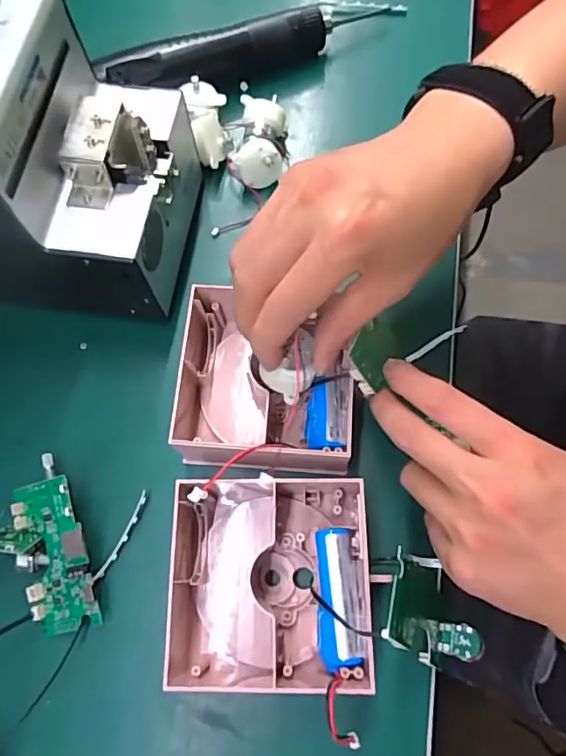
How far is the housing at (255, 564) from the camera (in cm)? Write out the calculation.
Edges: (268, 475), (268, 694)
True size ≈ 11.9 cm
Size in pixels = 694 - 475 = 219 px
Focal length ≈ 530 px
Distance = focal length * true size / size in pixels = 530 * 11.9 / 219 = 28.8 cm
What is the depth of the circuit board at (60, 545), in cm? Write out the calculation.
Edges: (43, 455), (81, 625)
True size ≈ 10.0 cm
Size in pixels = sqrt((81 - 43)^2 + (625 - 455)^2) = 174 px
Distance = focal length * true size / size in pixels = 530 * 10.0 / 174 = 30.5 cm
